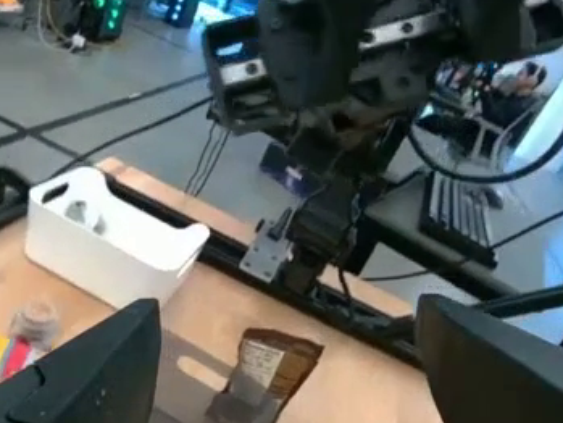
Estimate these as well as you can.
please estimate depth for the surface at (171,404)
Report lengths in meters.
It's 0.492 meters away.
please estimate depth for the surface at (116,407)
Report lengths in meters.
It's 0.078 meters away.
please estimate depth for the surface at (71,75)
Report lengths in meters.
It's 3.701 meters away.
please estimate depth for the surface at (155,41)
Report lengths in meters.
It's 5.205 meters away.
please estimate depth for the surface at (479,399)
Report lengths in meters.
It's 0.086 meters away.
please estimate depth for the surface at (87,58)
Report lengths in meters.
It's 4.142 meters away.
